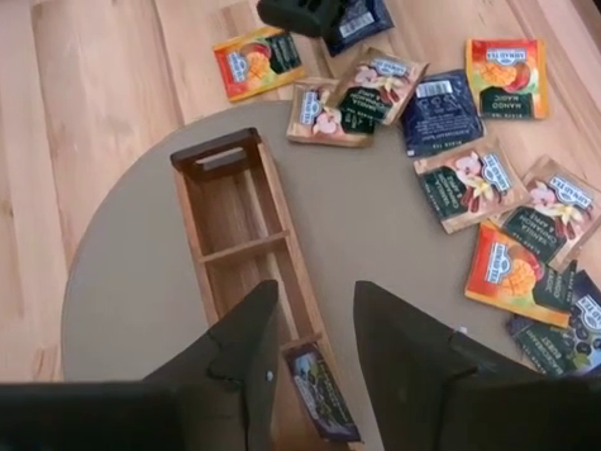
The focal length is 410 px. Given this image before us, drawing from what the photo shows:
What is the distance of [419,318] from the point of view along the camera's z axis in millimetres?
82

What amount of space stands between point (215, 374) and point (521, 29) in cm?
43.0

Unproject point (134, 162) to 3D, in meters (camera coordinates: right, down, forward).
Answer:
(-0.156, -0.059, 0.378)

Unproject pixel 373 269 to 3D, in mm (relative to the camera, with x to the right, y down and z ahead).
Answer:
(59, 36, 336)

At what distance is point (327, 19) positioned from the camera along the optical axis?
293 millimetres

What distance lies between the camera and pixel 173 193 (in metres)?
0.367

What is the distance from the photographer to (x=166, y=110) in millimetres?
388

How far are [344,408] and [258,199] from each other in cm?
17.7

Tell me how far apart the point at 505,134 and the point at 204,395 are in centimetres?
37.8

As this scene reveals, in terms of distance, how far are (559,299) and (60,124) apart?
46.8 centimetres

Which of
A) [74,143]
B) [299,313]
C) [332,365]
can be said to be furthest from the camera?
[74,143]

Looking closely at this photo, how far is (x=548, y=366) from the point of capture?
304mm

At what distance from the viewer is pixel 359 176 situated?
0.356 metres

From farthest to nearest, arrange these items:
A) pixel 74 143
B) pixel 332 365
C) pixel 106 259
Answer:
pixel 74 143
pixel 106 259
pixel 332 365

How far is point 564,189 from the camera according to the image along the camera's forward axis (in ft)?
1.098

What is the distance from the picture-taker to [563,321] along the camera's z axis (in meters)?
0.310

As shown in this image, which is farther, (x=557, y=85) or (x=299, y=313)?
(x=557, y=85)

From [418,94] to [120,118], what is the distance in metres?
0.280

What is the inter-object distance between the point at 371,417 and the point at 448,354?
0.895 feet

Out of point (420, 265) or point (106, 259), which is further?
point (106, 259)

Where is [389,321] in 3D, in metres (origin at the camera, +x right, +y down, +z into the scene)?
(0.017, 0.019, 0.081)

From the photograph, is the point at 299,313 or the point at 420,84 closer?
the point at 299,313

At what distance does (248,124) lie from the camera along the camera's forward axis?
1.235ft
